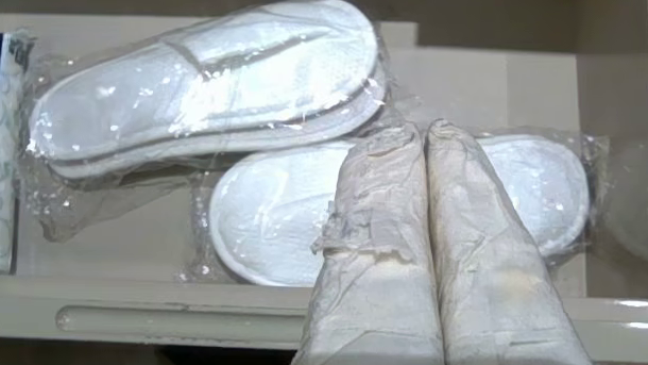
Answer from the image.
**Question:** Estimate depth: pixel (77, 38). No need to be exact.
**Answer:** Approximately 560 millimeters.

**Question:** Let me check the distance from pixel (530, 115) to pixel (444, 89). No need to be exact.
**Answer:** Approximately 69 millimeters.

**Question:** Work out which of pixel (67, 286) and pixel (354, 49) is closer to the camera.
**Answer:** Pixel (67, 286).

**Question:** Camera distance of pixel (444, 89)? No need to be exact.
**Answer:** Approximately 522 millimeters.

**Question:** Work out how far pixel (57, 128) is from the camera's viewpoint. No need to be exact.
**Answer:** Approximately 502 millimeters.

**Question:** What's the depth to pixel (286, 245)? No need to be exact.
**Answer:** Approximately 460 millimeters.

**Question:** From where this photo was taken, how far away is pixel (530, 115)? No need to be exact.
**Answer:** Approximately 509 millimeters.

